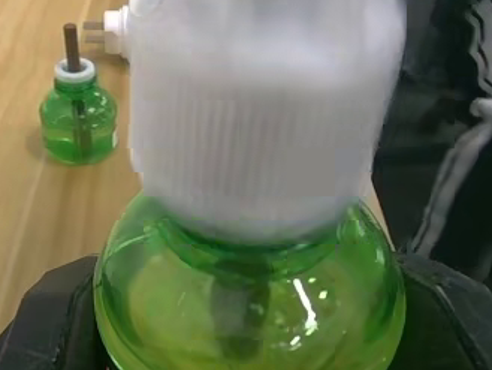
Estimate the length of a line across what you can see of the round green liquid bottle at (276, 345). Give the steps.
Actual size ~ 3.7 cm
Edge pixels: (103, 340), (396, 350)
Apparent size = sqrt((396 - 103)**2 + (350 - 340)**2) = 293 px
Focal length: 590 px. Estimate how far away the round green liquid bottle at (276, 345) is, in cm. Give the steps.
Distance = focal length * actual size / apparent size = 590 * 3.7 / 293 = 7.5 cm
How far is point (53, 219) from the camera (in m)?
0.282
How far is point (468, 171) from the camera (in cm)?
91.8
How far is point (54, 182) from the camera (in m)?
0.302
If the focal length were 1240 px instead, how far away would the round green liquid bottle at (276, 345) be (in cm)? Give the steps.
Distance = focal length * actual size / apparent size = 1240 * 3.7 / 293 = 15.7 cm
